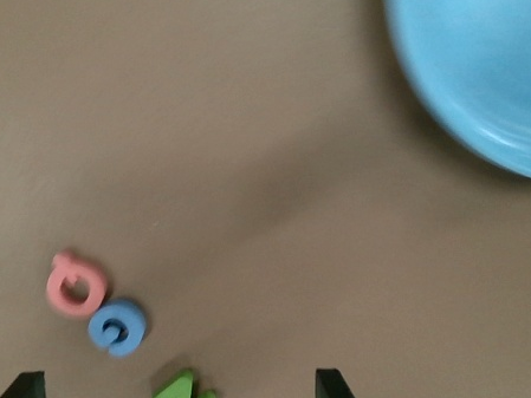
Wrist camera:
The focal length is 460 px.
(1) How would the gripper need to translate, in its own coordinates, for its tips to touch the blue plate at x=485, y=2 in cm? Use a full sentence.
Solution: The end effector reaches the blue plate with its fingertips after moving 13.6 cm right, 14.9 cm up and 5.8 cm forward.
